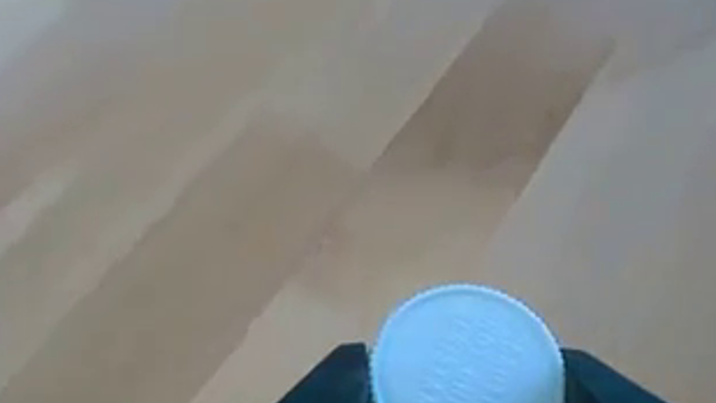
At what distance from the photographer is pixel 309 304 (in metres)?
0.23

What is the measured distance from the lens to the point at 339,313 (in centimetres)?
22.6

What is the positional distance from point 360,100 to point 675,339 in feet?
0.44

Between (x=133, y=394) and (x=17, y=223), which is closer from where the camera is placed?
(x=133, y=394)

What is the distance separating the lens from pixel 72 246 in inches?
9.54

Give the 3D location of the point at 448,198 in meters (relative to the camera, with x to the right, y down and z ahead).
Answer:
(0.030, -0.001, 0.248)

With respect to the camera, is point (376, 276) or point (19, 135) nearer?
point (376, 276)

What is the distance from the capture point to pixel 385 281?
0.23 m

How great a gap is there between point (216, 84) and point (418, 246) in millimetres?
100

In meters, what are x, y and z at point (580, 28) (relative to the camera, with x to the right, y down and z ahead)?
(0.086, -0.066, 0.291)

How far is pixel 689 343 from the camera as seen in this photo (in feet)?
0.71

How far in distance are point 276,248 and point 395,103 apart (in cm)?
7.2

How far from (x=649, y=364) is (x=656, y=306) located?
2.0cm

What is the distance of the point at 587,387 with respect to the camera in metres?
0.09

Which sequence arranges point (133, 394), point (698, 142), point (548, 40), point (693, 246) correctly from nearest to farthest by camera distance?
point (133, 394)
point (693, 246)
point (698, 142)
point (548, 40)

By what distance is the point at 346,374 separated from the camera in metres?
0.09

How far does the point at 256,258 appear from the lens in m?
0.24

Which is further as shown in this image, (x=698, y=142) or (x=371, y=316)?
(x=698, y=142)

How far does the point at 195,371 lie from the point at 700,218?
6.58 inches

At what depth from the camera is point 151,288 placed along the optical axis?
0.23 metres

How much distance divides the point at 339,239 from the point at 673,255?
0.11 m

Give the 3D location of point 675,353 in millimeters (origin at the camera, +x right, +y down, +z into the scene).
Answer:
(94, 45, 214)

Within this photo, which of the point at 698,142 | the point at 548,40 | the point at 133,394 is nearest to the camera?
the point at 133,394
